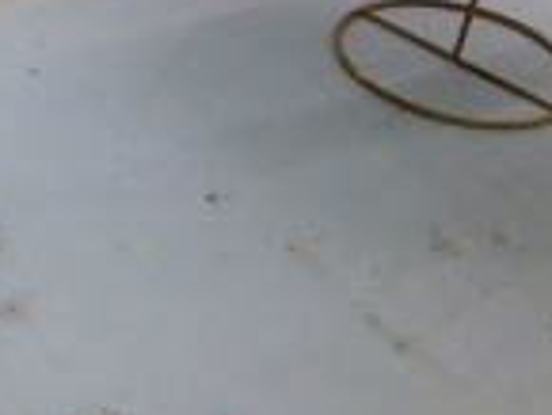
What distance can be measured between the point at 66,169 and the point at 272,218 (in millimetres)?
113

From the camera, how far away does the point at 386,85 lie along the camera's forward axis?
553 millimetres

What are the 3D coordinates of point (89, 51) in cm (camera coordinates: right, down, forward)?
(-12.3, -10.3, 53.2)

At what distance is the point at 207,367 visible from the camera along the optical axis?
14.25 inches

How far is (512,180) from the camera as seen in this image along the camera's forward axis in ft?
1.63

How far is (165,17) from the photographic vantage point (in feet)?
1.90

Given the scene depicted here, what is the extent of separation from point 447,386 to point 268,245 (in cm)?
10.3

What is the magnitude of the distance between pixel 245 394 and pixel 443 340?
0.10 metres

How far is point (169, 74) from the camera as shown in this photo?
52.8 centimetres

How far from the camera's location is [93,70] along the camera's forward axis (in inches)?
20.36

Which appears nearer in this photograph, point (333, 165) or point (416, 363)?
point (416, 363)

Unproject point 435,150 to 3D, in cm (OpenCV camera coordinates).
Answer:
(8.8, -3.4, 50.7)

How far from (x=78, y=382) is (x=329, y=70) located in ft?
0.96

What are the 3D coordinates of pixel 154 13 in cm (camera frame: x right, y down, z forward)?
(-8.7, -14.0, 58.4)

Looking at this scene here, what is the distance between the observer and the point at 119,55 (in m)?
0.53

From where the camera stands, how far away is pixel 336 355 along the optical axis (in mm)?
380

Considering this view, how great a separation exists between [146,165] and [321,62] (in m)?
0.17

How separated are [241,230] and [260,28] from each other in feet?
0.68

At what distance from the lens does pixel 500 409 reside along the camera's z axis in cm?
37.6
